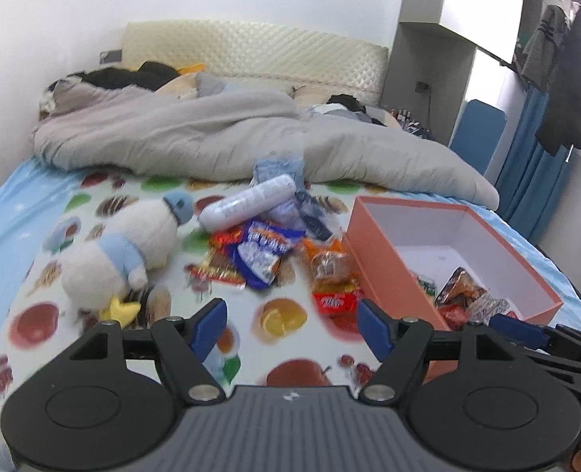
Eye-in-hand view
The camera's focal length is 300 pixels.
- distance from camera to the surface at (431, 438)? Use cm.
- roughly 4.2 centimeters
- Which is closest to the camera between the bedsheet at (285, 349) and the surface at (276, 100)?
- the bedsheet at (285, 349)
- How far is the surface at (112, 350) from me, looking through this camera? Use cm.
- roughly 7.0 centimeters
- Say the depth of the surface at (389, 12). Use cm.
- roughly 161.3 centimeters
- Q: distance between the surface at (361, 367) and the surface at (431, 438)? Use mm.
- roughly 366 millimeters
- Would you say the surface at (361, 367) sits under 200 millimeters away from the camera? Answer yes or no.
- no
